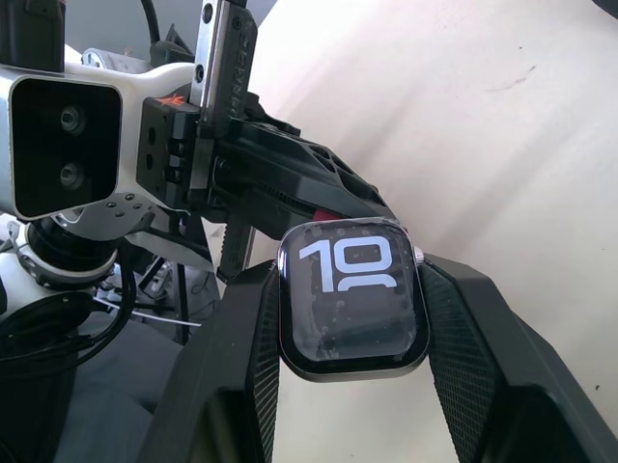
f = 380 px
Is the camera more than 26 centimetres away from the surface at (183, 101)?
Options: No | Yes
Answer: No
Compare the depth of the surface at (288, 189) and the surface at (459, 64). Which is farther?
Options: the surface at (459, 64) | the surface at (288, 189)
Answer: the surface at (459, 64)
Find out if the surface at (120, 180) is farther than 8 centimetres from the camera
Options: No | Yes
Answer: Yes
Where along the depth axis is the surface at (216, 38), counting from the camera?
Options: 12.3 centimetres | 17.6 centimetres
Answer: 12.3 centimetres
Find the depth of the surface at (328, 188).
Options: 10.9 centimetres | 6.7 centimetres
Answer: 10.9 centimetres
